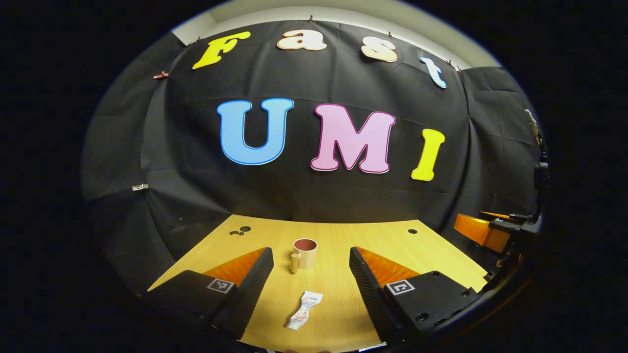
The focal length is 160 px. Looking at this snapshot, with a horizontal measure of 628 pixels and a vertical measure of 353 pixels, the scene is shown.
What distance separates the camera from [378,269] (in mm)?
97

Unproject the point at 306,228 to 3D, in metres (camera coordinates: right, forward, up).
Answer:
(-0.032, 0.703, -0.250)

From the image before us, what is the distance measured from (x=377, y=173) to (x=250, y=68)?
2.594 feet

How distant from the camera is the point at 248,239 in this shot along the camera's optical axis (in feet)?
1.843

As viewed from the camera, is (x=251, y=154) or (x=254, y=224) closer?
(x=251, y=154)

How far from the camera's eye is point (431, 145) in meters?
0.610

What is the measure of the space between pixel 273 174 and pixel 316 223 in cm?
34.2

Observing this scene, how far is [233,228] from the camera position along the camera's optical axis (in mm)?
619

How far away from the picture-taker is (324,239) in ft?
2.040

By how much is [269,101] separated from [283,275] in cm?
71.5

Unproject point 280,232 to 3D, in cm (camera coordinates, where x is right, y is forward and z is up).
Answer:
(-14.2, 64.5, -25.7)

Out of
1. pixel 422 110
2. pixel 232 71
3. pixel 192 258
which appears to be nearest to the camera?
pixel 192 258

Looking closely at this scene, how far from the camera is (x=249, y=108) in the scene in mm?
541

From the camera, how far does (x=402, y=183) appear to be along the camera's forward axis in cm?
67.8

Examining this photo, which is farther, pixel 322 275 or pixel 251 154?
pixel 251 154

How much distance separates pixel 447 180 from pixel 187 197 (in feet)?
4.694

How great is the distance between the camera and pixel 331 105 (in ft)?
1.835

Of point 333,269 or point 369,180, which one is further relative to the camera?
point 369,180

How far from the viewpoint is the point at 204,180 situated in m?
0.631

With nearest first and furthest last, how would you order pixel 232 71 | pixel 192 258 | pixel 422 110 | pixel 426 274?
pixel 426 274 < pixel 192 258 < pixel 232 71 < pixel 422 110

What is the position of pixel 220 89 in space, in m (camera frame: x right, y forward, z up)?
(-0.419, 0.501, 0.470)

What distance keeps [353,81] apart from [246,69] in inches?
18.86

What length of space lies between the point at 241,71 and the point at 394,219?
44.95 inches
